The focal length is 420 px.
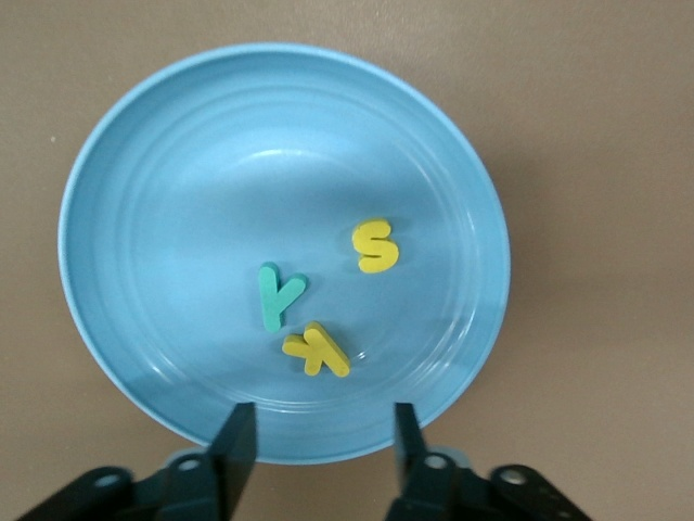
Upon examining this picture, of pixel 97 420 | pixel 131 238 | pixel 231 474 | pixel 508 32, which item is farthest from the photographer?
pixel 97 420

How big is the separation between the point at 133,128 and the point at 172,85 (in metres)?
0.026

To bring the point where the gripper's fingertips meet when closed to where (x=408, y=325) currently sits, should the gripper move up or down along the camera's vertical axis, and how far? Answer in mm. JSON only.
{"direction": "up", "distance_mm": 32}

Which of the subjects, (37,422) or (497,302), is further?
(37,422)

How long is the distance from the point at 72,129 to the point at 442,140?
0.165 m

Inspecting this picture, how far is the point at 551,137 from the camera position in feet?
0.620

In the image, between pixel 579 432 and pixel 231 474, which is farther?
pixel 579 432

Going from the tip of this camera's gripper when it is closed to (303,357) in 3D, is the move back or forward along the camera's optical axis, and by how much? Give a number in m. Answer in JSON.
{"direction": "forward", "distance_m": 0.058}

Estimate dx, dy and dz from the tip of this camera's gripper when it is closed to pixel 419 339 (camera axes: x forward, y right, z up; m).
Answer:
(0.054, 0.046, 0.024)

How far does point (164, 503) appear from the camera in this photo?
0.091 meters

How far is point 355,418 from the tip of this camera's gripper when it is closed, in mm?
66

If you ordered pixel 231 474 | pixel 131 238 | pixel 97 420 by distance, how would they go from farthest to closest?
pixel 97 420
pixel 131 238
pixel 231 474

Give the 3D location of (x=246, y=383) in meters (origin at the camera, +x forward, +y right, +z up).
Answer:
(0.227, -0.056, -0.064)

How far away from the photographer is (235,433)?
0.439ft

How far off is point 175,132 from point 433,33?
4.63 inches

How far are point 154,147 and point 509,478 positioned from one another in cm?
18.0

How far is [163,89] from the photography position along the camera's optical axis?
0.527 feet

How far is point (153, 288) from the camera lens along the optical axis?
20.7 centimetres

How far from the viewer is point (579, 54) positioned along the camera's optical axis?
17.7 centimetres

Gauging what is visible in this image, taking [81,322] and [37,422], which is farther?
[37,422]

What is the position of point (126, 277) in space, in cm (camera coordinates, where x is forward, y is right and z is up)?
(20.1, -10.8, -0.6)

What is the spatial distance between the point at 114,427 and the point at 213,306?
0.107 meters

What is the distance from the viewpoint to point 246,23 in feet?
0.572

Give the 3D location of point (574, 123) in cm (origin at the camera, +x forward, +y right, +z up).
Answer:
(18.7, 10.0, 6.4)

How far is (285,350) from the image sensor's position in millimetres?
213

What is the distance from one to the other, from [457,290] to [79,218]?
0.568 ft

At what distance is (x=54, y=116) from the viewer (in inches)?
7.35
